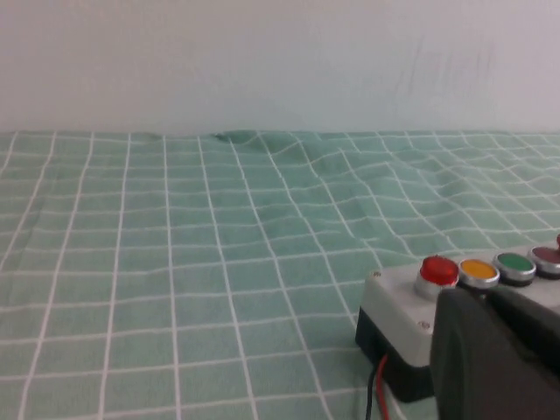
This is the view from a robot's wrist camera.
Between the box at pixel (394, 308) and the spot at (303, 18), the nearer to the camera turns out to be the box at pixel (394, 308).
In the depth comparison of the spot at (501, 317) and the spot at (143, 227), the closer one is the spot at (501, 317).
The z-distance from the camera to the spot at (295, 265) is twenty inches.
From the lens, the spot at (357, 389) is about fifteen inches away.
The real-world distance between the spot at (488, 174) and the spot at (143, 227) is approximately eighteen inches.
